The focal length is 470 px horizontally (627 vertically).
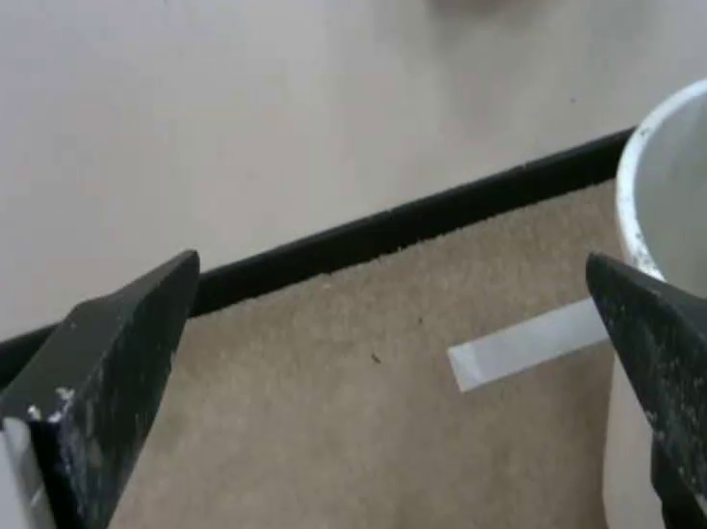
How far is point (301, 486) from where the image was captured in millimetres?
520

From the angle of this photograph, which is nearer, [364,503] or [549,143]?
[364,503]

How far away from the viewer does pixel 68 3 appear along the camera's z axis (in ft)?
1.57

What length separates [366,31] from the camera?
1.767ft

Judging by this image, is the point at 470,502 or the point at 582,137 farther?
the point at 582,137

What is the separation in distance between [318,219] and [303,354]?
139mm

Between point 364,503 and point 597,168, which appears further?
point 597,168

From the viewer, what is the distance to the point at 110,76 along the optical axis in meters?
0.52

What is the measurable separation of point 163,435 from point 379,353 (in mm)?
283

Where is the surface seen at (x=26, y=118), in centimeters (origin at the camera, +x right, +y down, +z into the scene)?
(-36.8, -12.3, 52.5)

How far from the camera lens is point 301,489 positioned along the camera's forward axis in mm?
517

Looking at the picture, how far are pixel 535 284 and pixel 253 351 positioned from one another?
37.9cm

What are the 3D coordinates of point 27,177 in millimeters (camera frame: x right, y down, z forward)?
(-390, -78, 559)

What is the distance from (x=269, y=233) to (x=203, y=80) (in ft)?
0.58

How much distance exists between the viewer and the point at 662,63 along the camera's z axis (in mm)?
623

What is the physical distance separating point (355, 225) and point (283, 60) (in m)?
0.21

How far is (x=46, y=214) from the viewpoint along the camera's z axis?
1.916 ft

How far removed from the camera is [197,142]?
57.0 cm

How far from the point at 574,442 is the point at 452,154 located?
1.011 feet

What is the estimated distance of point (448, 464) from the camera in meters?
0.50

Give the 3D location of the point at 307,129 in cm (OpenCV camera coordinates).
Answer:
(-5.7, -12.6, 58.5)
